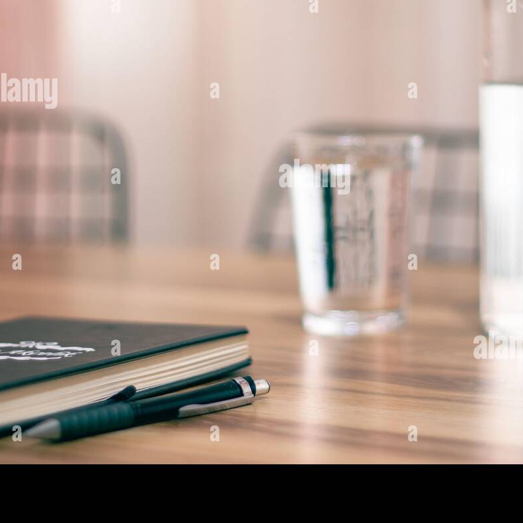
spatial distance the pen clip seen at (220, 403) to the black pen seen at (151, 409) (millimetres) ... 39
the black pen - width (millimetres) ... 10
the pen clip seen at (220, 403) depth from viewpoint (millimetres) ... 754
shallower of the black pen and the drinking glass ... black pen
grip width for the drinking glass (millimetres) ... 65
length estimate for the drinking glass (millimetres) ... 117
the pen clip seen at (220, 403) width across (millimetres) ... 5
